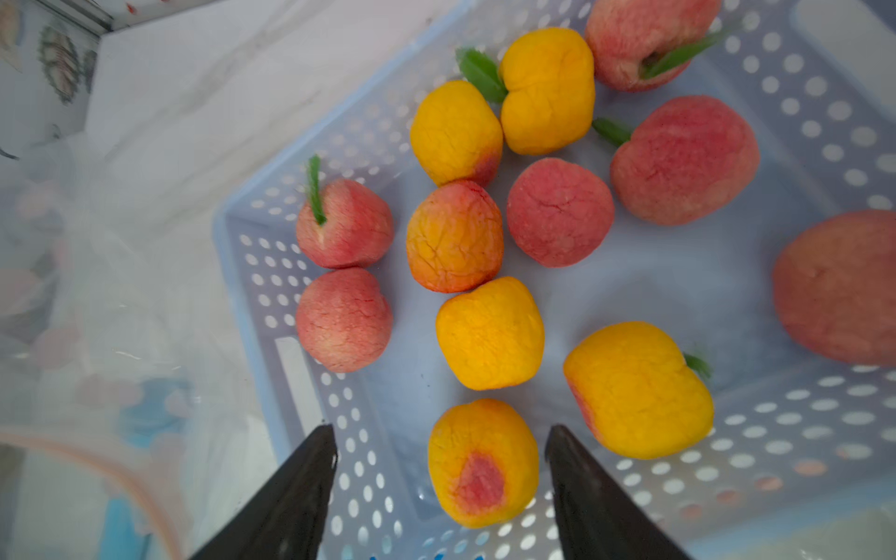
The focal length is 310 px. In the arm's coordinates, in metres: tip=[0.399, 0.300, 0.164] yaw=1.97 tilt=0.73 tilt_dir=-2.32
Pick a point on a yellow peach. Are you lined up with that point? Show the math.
Yellow peach: pixel (483, 464)
Where the gripper would land, going straight down: (493, 395)
Gap right in the image ≈ -0.004 m
Gap up in the image ≈ -0.031 m
Image right, in the arm's axes = (cos(yaw), sin(yaw)) = (cos(1.97), sin(1.97)) = (-0.389, 0.921)
Image up, in the arm's axes = (-sin(yaw), cos(yaw)) = (-0.921, -0.389)
Move = gap right × image right + gap up × image up = -0.004 × (-0.389, 0.921) + (-0.031) × (-0.921, -0.389) = (0.030, 0.008) m
Goal = tip + move = (0.399, 0.300) + (0.030, 0.008) = (0.429, 0.308) m
Length of the move = √(0.030² + 0.008²) = 0.031 m
Lined up (within 0.02 m)? 0.031 ≥ 0.02, so no
